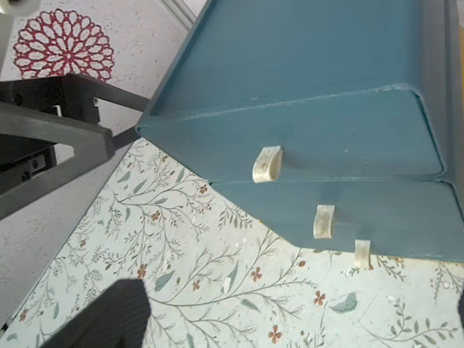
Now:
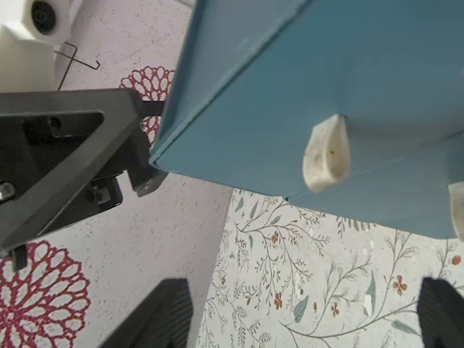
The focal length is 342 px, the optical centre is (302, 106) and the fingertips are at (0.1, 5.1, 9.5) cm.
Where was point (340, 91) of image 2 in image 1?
[285, 136]
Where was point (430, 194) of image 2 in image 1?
[305, 208]
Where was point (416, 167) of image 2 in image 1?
[304, 189]
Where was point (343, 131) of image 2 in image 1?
[280, 155]
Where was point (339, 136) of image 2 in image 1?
[277, 157]
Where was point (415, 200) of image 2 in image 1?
[295, 209]
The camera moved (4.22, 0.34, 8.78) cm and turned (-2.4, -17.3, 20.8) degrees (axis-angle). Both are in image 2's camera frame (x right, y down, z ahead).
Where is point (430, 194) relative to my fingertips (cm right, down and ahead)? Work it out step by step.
Match in image 1: (305, 208)
Lens distortion: small, but non-square pixels can throw off triangulation
Depth ~ 16.6 cm
Right of the camera ~ 6.2 cm
Down from the camera ~ 4.0 cm
From the fingertips = (right, down, depth) - fingertips = (6.2, 4.0, 16.6) - (0.1, 5.1, 9.5) = (6.1, -1.1, 7.1) cm
If I closed now, would that point be between the fingertips? no
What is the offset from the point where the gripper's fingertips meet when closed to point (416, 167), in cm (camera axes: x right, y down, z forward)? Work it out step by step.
Match in image 1: (304, 189)
Lens distortion: small, but non-square pixels can throw off triangulation
Depth ~ 13.8 cm
Right of the camera ~ 4.6 cm
Down from the camera ~ 2.3 cm
From the fingertips = (right, down, depth) - fingertips = (4.6, 2.3, 13.8) - (0.1, 5.1, 9.5) = (4.5, -2.8, 4.3) cm
If I closed now, would that point be between the fingertips? no
